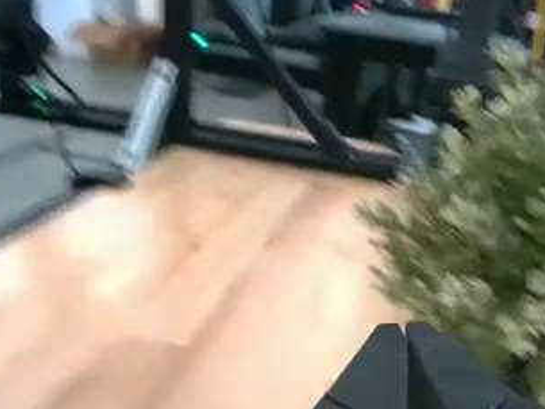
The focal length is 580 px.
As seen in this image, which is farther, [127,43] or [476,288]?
[127,43]

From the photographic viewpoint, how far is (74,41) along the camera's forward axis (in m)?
5.786

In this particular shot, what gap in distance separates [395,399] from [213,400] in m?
0.289

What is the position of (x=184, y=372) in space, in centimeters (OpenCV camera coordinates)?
(-5.3, 10.5, 36.3)

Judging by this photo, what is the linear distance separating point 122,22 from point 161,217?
580.8 cm

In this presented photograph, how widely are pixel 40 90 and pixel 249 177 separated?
36.0 centimetres

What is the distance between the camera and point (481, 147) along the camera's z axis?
0.233 m

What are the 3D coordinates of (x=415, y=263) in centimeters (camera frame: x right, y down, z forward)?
(6.2, 2.6, 24.4)

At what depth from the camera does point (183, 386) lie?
0.350m

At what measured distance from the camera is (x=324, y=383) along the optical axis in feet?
1.178

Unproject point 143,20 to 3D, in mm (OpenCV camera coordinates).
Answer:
(-1254, -1828, 6143)

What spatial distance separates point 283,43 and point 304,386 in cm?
110.6

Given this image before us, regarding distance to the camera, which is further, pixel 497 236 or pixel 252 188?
pixel 252 188

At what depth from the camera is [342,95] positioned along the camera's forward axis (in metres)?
1.238

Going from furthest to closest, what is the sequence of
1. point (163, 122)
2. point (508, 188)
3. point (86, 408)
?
point (163, 122) > point (86, 408) > point (508, 188)

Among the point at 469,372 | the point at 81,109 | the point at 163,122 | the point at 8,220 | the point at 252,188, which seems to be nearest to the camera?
the point at 469,372

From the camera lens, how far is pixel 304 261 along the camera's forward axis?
514mm

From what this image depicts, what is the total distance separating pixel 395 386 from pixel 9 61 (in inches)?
34.42

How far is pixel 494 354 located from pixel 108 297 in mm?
314

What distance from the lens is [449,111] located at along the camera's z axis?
682 mm

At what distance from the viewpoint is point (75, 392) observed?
0.341 m

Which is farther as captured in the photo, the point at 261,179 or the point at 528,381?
the point at 261,179

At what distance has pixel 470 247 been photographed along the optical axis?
0.714 feet
